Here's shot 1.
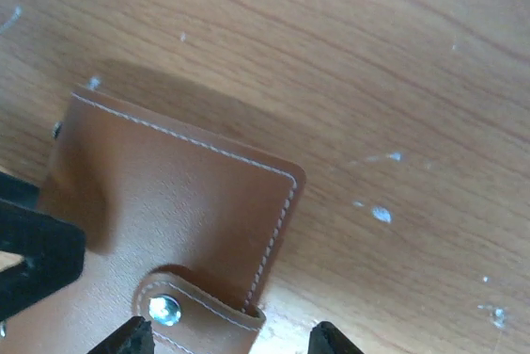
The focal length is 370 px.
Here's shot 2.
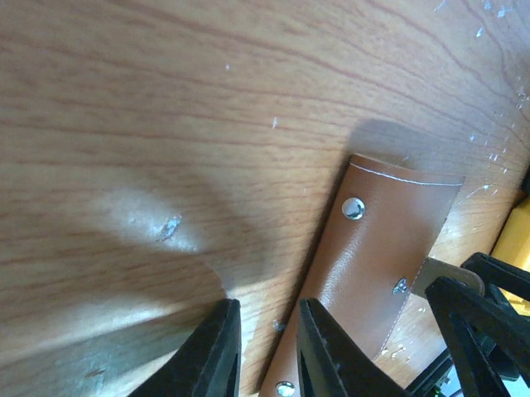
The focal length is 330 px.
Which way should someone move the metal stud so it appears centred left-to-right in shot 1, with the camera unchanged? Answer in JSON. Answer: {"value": "right"}
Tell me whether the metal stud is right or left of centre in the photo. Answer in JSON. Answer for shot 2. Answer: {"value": "right"}
